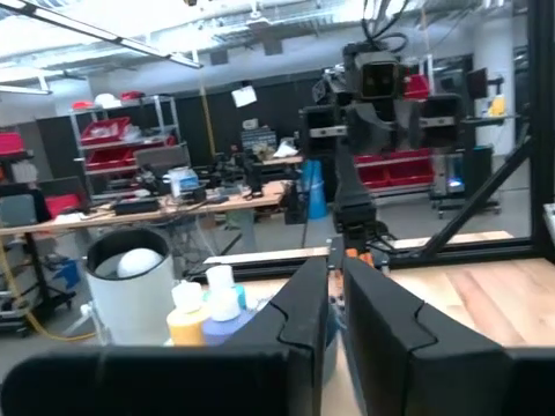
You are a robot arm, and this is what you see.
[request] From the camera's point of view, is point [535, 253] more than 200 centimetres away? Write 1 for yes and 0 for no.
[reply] 0
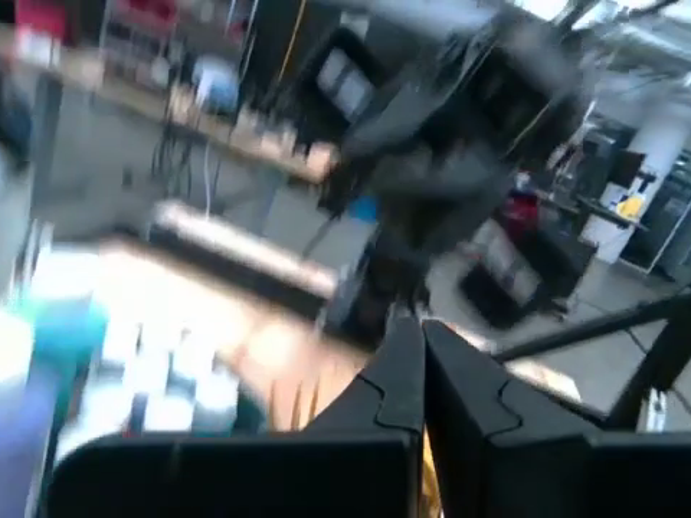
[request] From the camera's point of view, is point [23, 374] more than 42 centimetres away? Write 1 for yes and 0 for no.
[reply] 0
